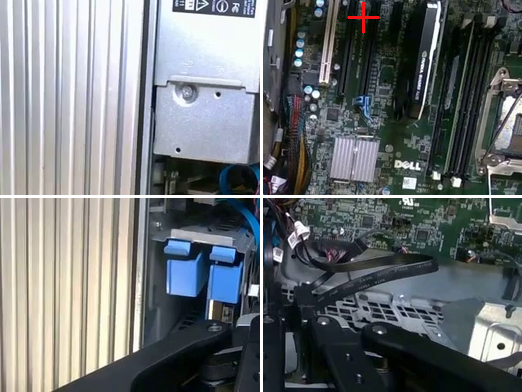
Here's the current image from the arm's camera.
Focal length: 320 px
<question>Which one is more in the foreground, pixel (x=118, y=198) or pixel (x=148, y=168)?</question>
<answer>pixel (x=148, y=168)</answer>
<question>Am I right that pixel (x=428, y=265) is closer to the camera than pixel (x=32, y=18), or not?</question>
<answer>yes</answer>
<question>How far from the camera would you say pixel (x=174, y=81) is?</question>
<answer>197 mm</answer>
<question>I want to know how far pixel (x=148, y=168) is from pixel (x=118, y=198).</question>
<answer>212 mm</answer>
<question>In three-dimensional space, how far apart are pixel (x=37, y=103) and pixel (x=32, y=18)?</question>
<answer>97 mm</answer>
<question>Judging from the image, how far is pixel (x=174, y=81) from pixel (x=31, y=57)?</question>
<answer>300 mm</answer>
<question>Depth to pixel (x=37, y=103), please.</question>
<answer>385 mm</answer>
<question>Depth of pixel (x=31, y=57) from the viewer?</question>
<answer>378 mm</answer>
